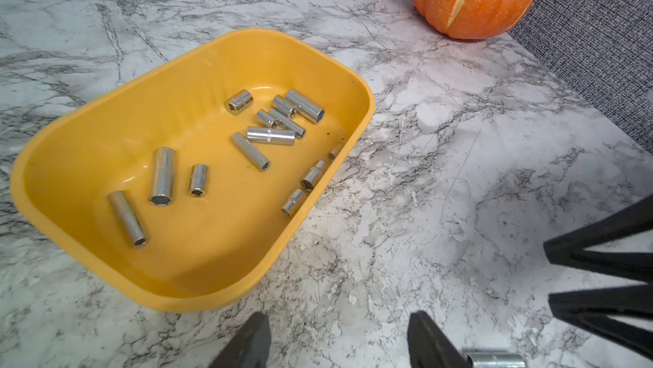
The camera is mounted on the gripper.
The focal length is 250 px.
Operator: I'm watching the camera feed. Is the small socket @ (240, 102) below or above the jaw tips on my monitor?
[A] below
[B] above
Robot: B
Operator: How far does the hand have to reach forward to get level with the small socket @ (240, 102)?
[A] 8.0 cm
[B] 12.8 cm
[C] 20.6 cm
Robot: C
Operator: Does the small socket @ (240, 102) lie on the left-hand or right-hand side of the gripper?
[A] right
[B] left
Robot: B
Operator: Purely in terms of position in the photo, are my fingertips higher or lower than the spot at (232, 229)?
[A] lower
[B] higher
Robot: A
